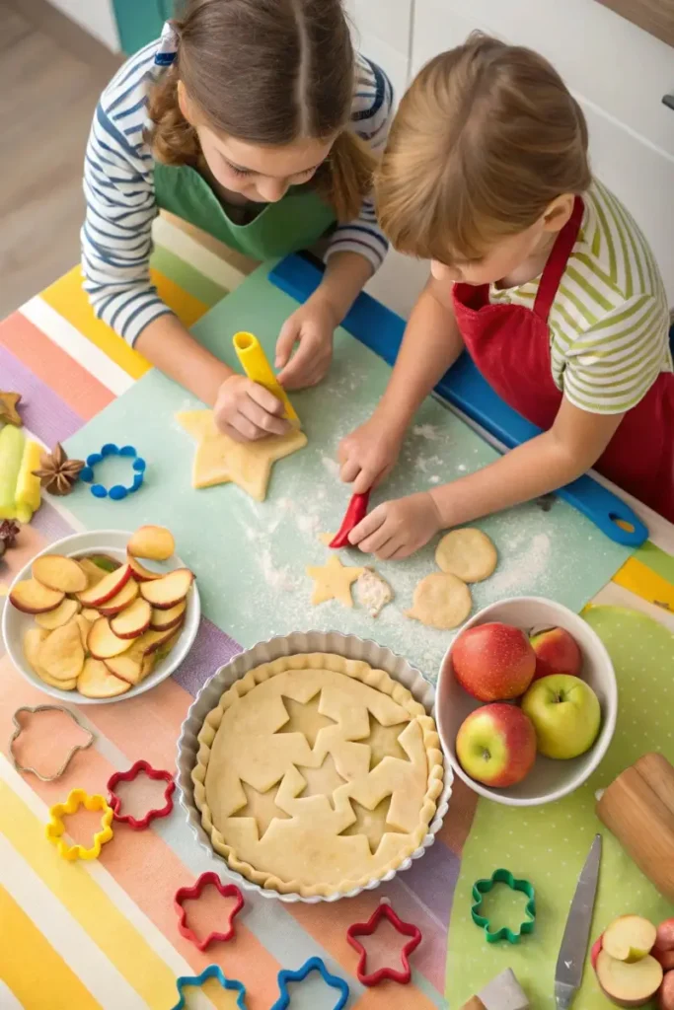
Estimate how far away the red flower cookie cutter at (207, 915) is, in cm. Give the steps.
Edges: (206, 871), (206, 950)
Real size across the view ≈ 7.6 cm
Size in pixels = 950 - 871 = 79 px
Focal length ≈ 950 px
Distance from the camera = focal length × real size / size in pixels = 950 × 7.6 / 79 = 91.4 cm
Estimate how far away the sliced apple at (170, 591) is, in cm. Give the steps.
Edges: (142, 597), (194, 577)
Real size across the view ≈ 6.0 cm
Size in pixels = √((194 - 142)² + (597 - 577)²) = 56 px
Distance from the camera = focal length × real size / size in pixels = 950 × 6.0 / 56 = 101.8 cm
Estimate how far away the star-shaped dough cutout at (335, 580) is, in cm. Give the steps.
Edges: (308, 572), (363, 571)
Real size across the view ≈ 6.2 cm
Size in pixels = √((363 - 308)² + (572 - 571)²) = 55 px
Distance from the camera = focal length × real size / size in pixels = 950 × 6.2 / 55 = 107.1 cm
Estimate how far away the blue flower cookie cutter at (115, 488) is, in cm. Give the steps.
Edges: (80, 472), (145, 472)
Real size across the view ≈ 7.8 cm
Size in pixels = 145 - 80 = 65 px
Distance from the camera = focal length × real size / size in pixels = 950 × 7.8 / 65 = 114.0 cm
